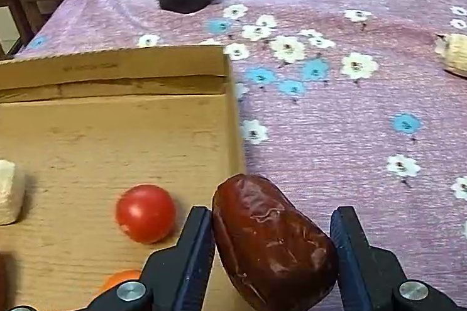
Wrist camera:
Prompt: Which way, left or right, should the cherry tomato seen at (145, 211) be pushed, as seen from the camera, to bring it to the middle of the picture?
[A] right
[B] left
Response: [A]

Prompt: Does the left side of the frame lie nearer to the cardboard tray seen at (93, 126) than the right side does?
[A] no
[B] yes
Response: [B]

